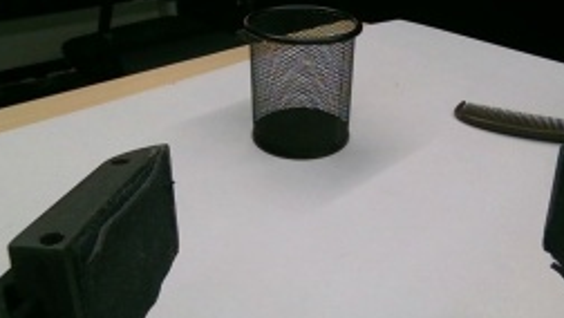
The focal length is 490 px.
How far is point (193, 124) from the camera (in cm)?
43.4
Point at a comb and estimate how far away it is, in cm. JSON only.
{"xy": [529, 124], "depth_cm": 43.3}
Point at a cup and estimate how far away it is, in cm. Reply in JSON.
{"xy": [303, 81], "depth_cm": 35.5}
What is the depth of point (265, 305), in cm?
26.1
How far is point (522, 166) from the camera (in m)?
0.396
